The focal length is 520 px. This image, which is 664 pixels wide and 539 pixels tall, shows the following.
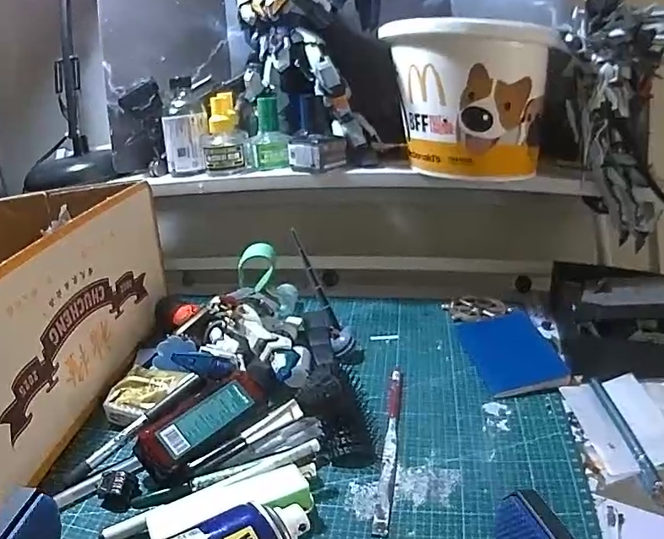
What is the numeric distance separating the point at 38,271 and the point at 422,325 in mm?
352

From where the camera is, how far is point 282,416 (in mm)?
337

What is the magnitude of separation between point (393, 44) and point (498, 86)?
109 mm

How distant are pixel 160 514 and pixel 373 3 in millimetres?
500

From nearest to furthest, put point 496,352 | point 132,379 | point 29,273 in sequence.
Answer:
point 29,273 < point 132,379 < point 496,352

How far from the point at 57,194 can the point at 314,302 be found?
0.317m

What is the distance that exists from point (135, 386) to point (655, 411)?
0.421m

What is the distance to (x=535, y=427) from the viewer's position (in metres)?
0.355

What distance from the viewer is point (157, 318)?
51.8 cm

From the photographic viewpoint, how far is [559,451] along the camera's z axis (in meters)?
0.327

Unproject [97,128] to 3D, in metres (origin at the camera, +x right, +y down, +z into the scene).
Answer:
(-0.327, -0.212, 0.677)

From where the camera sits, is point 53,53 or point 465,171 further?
point 53,53

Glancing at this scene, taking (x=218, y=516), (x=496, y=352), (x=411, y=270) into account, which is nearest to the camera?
(x=218, y=516)

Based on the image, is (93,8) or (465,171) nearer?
(465,171)

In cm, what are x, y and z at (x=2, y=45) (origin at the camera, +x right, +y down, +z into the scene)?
(-50.6, -38.4, 66.0)

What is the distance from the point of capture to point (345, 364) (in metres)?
0.448

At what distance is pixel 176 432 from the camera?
30.9cm

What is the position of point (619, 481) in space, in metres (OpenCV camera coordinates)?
(0.201, 0.134, 0.295)

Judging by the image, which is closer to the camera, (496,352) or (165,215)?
(496,352)

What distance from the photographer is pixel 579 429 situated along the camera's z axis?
0.346m

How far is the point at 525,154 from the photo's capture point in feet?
1.491

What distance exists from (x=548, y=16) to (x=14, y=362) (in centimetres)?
58.0

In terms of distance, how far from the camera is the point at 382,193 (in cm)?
62.7
